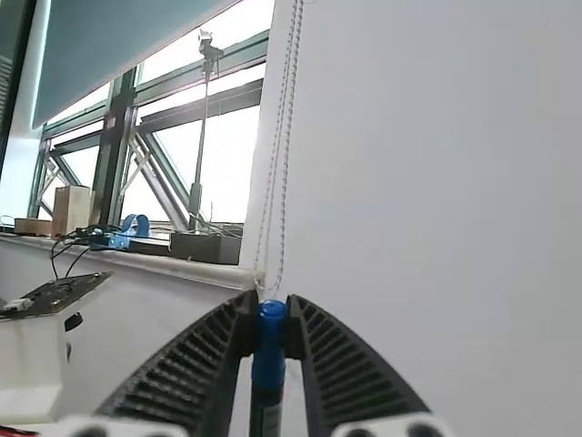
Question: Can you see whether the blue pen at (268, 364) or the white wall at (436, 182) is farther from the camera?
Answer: white wall

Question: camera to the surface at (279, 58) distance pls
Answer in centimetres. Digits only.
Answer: 74.5

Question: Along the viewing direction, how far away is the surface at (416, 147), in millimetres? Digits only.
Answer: 533

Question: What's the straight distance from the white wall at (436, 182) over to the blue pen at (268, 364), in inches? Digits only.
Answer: 16.8

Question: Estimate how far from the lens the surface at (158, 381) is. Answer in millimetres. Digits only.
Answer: 87

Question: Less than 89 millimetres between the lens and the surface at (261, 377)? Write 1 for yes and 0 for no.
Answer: 0

